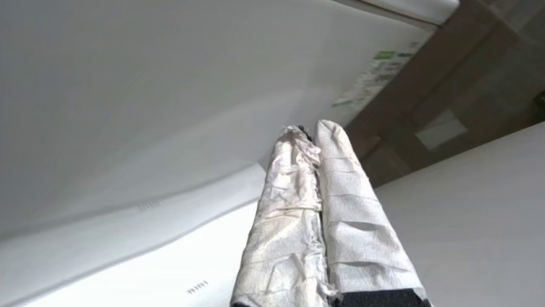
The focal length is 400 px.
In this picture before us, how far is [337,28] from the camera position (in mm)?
230

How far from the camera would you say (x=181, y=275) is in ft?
1.16

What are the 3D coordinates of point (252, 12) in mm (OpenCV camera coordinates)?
(-8, -58, 168)

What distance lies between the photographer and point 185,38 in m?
0.15

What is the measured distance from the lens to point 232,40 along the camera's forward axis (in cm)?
17.4

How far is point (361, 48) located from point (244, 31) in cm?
12.7

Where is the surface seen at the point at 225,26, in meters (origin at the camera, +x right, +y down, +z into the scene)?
(-0.019, -0.051, 0.163)

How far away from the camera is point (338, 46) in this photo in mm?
249

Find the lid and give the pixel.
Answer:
[92,86]

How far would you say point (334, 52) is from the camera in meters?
0.26

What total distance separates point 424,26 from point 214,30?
226 millimetres

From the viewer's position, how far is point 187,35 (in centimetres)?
15.3

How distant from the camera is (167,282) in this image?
1.119 feet
